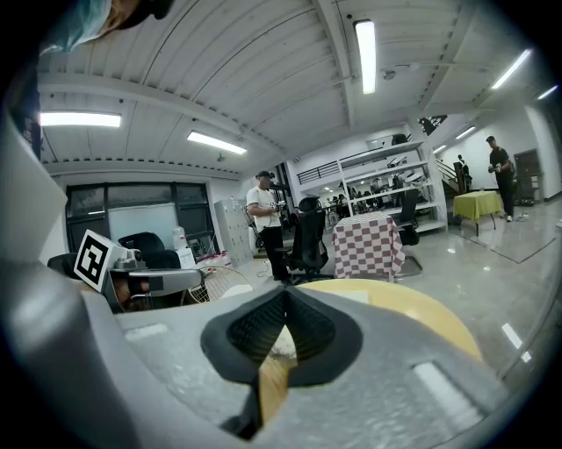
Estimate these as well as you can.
- Distance of point (403, 218) from the lens?
[A] 12.7 ft
[B] 7.3 ft
[C] 4.2 ft
[D] 2.4 ft
- C
- Is the gap between the camera and point (398, 254) smaller than 2 ft?
[A] No
[B] Yes
- A
- At what distance from the camera does point (302, 202) appear?
[A] 8.6 ft
[B] 4.7 ft
- B
- depth from camera for point (349, 134)
[A] 9.5 ft
[B] 20.6 ft
- A
- Tell me which of point (248, 171) and point (353, 238) sits nearer to the lens.
[A] point (248, 171)
[B] point (353, 238)
- B
- what depth is point (185, 159) at
[A] 8.6 ft
[B] 5.7 ft
- A
- Let me check the distance from point (398, 254) to point (349, 134).
[A] 2.3 ft
[B] 10.6 ft
[C] 6.3 ft
[D] 3.8 ft
- B
